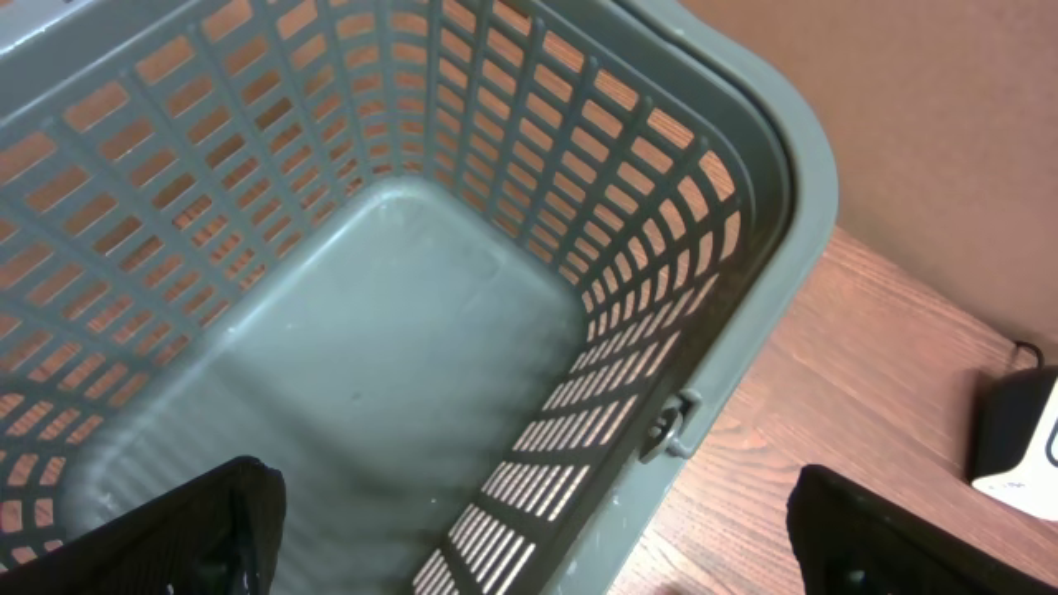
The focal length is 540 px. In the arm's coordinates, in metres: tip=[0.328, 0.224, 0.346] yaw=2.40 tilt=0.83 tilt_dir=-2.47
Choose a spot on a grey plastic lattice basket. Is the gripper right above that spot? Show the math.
Grey plastic lattice basket: pixel (409, 230)
Spot straight below the gripper: (450, 497)
Gap right in the image ~ -0.051 m
Gap up in the image ~ 0.218 m
Image right, in the arm's axes = (cos(yaw), sin(yaw)) = (cos(2.40), sin(2.40)) = (-0.737, 0.675)
Image up, in the arm's axes = (-sin(yaw), cos(yaw)) = (-0.675, -0.737)
Move = gap right * image right + gap up * image up = -0.051 * (-0.737, 0.675) + 0.218 * (-0.675, -0.737) = (-0.110, -0.195) m
Target = tip + move = (0.328, 0.224) + (-0.110, -0.195) = (0.218, 0.029) m
Distance to move = sqrt((-0.110)**2 + (-0.195)**2) = 0.224 m
Lined up (within 0.02 m)? 0.224 >= 0.02, so no
